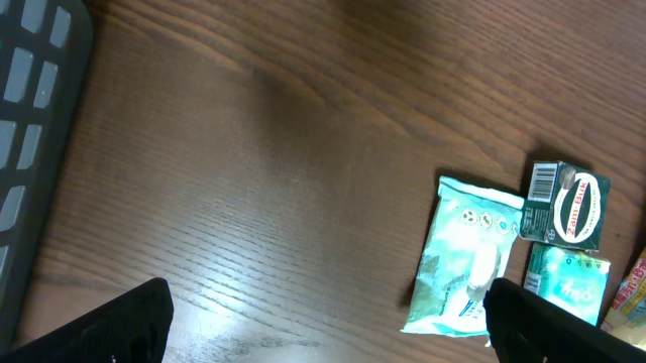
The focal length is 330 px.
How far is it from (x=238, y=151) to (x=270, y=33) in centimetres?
9.3

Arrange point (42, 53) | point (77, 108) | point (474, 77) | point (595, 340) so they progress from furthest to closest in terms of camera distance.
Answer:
point (474, 77), point (77, 108), point (42, 53), point (595, 340)

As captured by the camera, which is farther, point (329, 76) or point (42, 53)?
point (329, 76)

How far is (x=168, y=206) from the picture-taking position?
24.4cm

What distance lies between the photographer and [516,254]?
0.280 metres

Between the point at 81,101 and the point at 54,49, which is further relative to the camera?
the point at 81,101

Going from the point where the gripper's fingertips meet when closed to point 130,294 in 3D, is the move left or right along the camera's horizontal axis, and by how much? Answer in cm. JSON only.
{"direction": "left", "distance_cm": 4.8}

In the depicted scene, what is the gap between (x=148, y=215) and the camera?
9.57 inches

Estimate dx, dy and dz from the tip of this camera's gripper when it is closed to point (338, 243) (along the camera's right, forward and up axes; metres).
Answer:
(0.011, 0.166, -0.015)

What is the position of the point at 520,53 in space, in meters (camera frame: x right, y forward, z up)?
(0.164, 0.273, 0.108)

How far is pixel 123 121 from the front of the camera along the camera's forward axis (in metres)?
0.238

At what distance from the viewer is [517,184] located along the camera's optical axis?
0.278 m

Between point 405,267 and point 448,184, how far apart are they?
7.6 centimetres

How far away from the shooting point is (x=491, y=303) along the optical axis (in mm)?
91

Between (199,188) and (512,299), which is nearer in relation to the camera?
(512,299)

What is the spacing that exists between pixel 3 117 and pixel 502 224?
0.311 m

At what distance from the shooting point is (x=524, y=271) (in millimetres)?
281

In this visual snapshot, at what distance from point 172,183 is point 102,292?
97mm

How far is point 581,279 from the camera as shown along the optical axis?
0.255 m

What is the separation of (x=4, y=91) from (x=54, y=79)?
0.036 metres

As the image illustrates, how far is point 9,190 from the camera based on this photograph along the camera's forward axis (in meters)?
0.178

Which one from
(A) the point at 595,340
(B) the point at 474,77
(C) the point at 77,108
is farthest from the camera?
(B) the point at 474,77

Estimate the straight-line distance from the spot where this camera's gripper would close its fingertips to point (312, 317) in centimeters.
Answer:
18.2

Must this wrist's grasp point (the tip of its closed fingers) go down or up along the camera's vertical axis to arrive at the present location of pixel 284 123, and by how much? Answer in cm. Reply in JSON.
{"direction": "up", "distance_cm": 7.9}

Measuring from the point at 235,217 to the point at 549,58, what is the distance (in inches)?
11.50

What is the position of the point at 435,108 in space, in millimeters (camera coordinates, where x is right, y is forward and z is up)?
(89, 266, 60)

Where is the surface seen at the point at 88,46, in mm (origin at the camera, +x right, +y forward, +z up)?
(-164, 224, 94)
